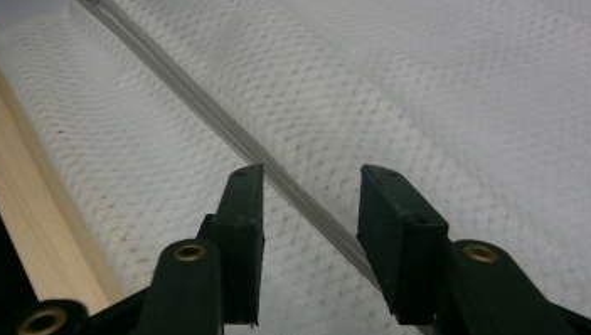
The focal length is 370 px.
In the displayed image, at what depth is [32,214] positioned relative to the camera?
0.185 m

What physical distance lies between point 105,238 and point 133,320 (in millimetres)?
111

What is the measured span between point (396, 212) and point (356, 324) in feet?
0.255

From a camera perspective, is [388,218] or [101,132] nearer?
[388,218]

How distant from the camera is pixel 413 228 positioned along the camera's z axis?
75 mm

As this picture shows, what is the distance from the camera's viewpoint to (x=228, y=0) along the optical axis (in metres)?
0.218

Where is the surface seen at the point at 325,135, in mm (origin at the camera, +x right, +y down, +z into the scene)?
(14, -15, 170)

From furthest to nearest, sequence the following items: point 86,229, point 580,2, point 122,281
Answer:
point 580,2 > point 86,229 > point 122,281

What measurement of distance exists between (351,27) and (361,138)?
4.16 inches

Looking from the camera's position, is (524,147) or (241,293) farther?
(524,147)

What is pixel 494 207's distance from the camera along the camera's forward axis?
0.530 ft

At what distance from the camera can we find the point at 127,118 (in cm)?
20.0

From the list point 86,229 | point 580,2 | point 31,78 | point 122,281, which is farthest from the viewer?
point 580,2

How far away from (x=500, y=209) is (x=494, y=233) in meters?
0.013

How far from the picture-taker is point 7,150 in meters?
0.209

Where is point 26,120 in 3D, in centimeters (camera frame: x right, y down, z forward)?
(-16.6, -2.9, 21.7)

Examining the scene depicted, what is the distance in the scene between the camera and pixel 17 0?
10.36 inches

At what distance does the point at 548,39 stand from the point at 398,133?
138 mm

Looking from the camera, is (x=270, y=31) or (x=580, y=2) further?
(x=580, y=2)

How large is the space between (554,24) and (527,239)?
160mm

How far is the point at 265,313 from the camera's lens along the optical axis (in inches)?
5.66

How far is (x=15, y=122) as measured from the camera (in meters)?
0.220

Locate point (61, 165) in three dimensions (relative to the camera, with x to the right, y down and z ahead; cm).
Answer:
(-11.8, -0.1, 17.9)
